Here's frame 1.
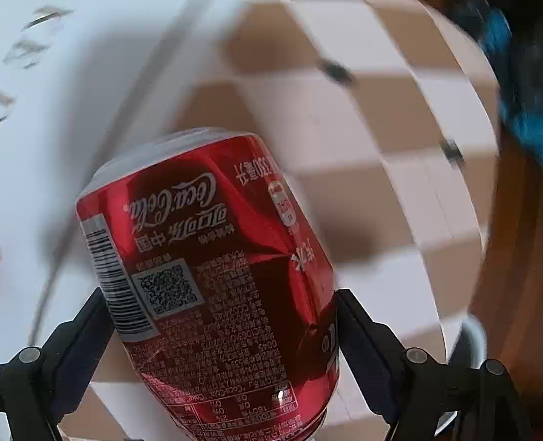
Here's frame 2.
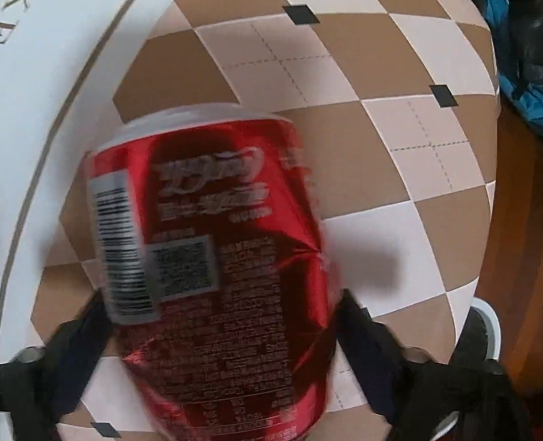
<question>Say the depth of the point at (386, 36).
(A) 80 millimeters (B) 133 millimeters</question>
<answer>B</answer>
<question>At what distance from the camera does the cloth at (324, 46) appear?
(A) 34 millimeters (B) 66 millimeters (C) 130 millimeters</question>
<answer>C</answer>
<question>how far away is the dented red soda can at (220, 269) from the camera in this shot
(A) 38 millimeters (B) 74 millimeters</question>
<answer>B</answer>
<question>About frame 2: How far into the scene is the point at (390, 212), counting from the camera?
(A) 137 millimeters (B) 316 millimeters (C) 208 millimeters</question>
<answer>A</answer>
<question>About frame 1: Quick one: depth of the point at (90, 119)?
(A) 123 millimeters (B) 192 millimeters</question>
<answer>A</answer>
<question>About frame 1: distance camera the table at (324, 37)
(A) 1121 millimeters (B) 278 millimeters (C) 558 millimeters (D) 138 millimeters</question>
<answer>D</answer>
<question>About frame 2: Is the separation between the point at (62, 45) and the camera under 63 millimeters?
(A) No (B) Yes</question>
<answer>A</answer>
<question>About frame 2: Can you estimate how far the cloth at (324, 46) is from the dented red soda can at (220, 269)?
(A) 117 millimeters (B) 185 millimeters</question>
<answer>A</answer>
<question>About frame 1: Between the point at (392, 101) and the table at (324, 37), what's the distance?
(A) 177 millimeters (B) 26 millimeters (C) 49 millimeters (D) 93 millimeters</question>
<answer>C</answer>
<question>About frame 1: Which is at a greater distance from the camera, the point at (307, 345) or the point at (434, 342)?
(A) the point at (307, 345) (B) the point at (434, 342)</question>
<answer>B</answer>
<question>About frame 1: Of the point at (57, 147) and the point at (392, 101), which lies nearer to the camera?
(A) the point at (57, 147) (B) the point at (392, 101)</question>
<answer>A</answer>
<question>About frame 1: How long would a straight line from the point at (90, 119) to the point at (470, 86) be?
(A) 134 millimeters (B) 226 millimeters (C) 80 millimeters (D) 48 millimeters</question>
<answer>B</answer>
